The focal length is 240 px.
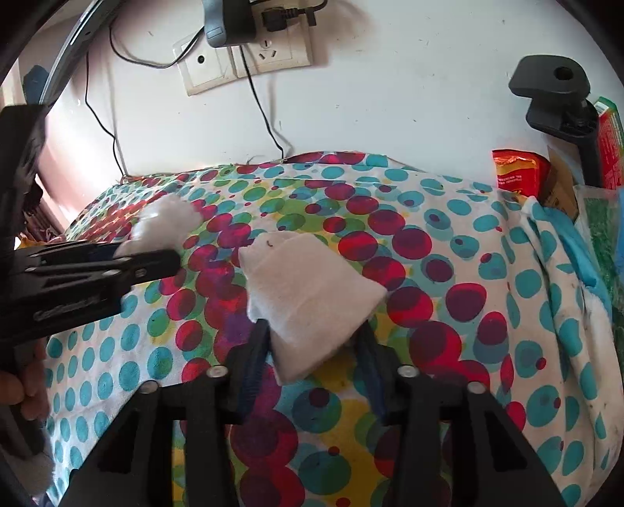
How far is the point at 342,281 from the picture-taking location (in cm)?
10.0

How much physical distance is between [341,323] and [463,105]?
230mm

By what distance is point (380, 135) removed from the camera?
0.22 meters

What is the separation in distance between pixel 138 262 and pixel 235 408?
105mm

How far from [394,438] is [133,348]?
0.607 ft

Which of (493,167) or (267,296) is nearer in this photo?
(267,296)

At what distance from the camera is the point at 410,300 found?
135 mm

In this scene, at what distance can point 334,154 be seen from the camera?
0.25 meters

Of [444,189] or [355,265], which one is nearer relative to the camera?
[355,265]

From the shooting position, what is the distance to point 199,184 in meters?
0.28

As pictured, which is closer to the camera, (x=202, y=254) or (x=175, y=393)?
(x=175, y=393)

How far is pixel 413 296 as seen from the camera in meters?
0.14

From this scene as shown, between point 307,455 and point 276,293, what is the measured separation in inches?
3.23

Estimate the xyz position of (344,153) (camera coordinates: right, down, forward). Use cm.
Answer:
(3.8, -12.5, 24.8)

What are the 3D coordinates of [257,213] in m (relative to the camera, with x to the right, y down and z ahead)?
(-0.050, -0.047, 0.214)

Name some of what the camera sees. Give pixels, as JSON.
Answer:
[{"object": "red snack packet", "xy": [518, 171]}, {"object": "black clamp", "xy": [553, 90]}]

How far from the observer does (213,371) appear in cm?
7.5

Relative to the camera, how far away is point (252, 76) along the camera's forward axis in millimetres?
196
